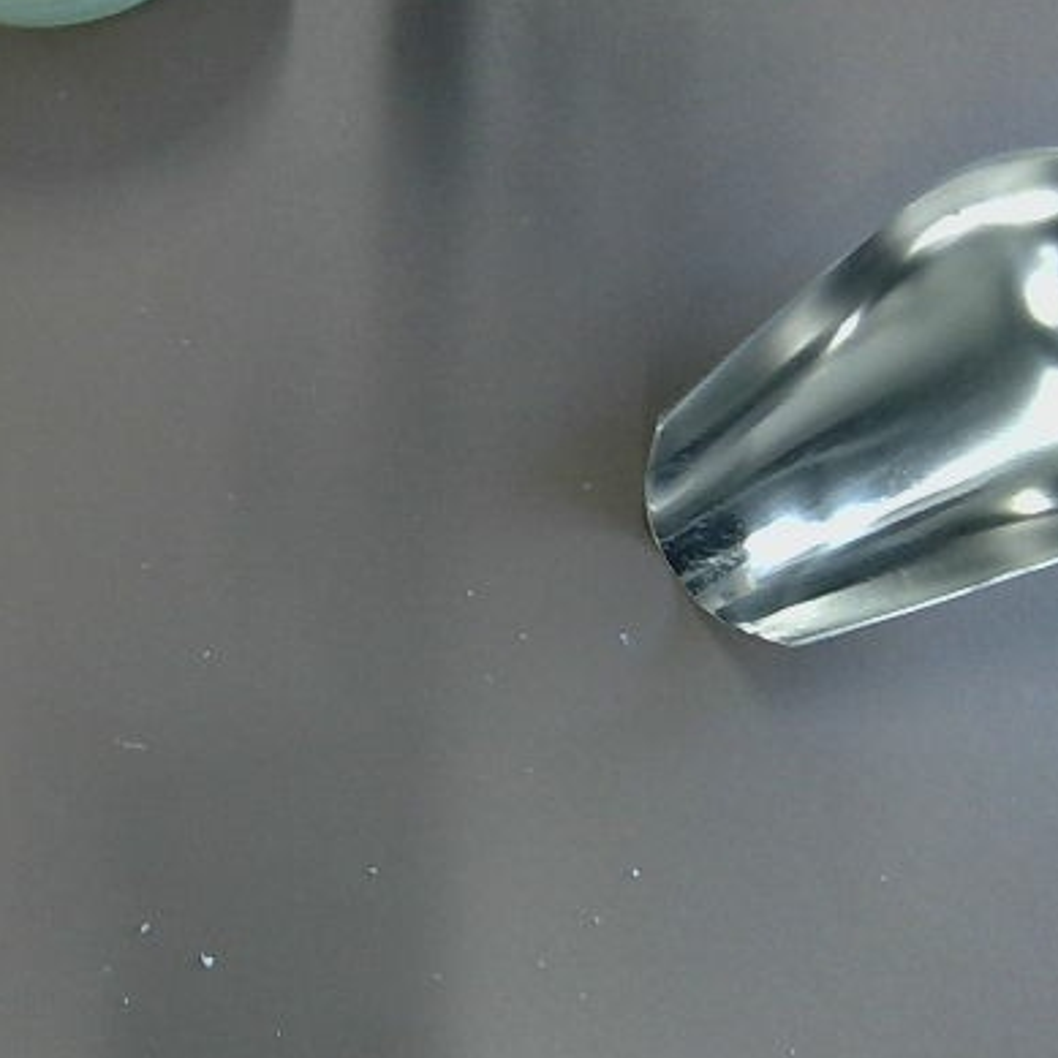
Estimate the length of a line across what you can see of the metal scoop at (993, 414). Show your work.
Real span: about 9.8 cm
Edges: (921, 197), (1044, 566)
Apparent span = sqrt((1044 - 921)^2 + (566 - 197)^2) = 389 px
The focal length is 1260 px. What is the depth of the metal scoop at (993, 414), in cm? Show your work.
Distance = focal length * real span / apparent span = 1260 * 9.8 / 389 = 31.7 cm
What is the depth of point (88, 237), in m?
0.361
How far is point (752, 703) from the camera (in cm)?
34.1
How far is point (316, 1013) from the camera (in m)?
0.341
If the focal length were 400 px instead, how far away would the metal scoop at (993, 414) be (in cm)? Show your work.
Distance = focal length * real span / apparent span = 400 * 9.8 / 389 = 10.1 cm
